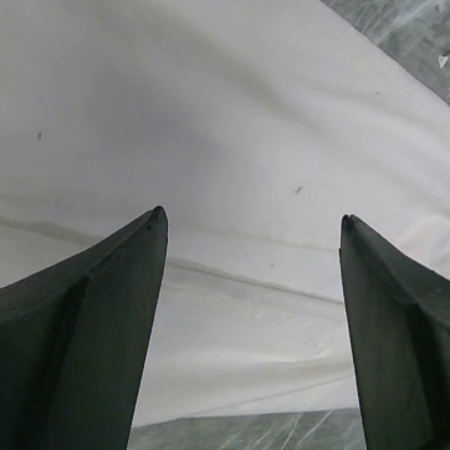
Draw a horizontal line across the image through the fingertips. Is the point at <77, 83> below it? No.
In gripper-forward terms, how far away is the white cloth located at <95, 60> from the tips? About 0.073 m along the axis.
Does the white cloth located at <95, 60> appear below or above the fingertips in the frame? In the frame, the white cloth located at <95, 60> is above the fingertips.
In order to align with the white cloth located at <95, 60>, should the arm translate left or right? Left for the white cloth located at <95, 60>.
